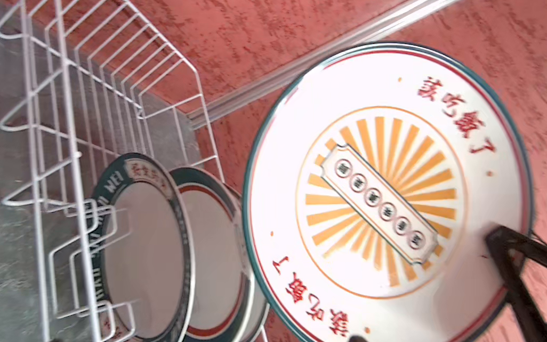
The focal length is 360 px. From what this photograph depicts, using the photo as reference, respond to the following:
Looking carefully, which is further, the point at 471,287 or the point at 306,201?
the point at 471,287

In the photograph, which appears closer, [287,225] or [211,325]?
[287,225]

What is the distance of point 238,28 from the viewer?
65.2 centimetres

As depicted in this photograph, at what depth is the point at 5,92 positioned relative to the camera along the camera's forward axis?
0.331 m

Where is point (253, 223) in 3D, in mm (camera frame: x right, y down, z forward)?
(-15, 31, 235)

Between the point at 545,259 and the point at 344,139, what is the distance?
139mm

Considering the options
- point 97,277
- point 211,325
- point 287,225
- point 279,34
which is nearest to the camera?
point 287,225

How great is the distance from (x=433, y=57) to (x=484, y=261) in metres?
0.135

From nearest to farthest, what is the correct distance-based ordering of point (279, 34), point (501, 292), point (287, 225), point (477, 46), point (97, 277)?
point (287, 225) → point (501, 292) → point (97, 277) → point (279, 34) → point (477, 46)

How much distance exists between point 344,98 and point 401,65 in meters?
0.044

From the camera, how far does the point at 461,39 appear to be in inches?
32.66

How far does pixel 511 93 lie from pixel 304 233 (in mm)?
717

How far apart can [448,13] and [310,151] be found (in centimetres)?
74.2

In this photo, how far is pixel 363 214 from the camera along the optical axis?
271mm

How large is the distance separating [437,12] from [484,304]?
732 mm

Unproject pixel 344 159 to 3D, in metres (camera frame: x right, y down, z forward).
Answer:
(0.046, -0.008, 0.267)

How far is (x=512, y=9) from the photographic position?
819 millimetres

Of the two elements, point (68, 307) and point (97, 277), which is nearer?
point (68, 307)

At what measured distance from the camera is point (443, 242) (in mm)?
287

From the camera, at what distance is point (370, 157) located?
27.4 cm

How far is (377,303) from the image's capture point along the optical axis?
0.269m

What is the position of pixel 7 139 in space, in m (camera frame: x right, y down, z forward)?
(-0.267, -0.029, 0.317)

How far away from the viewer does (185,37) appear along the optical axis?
0.610 m
